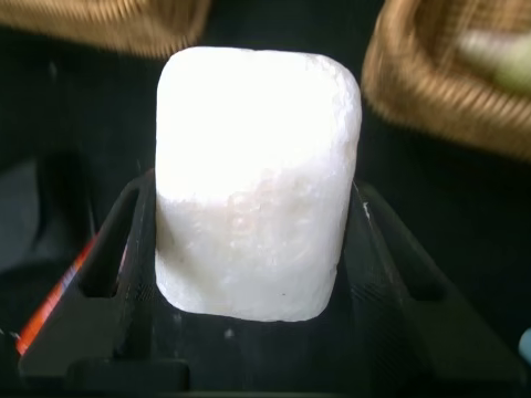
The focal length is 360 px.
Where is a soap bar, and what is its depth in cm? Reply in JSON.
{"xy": [259, 108], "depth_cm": 10.8}
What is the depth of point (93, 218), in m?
0.242
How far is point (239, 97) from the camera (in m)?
0.109
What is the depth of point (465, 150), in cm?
18.2
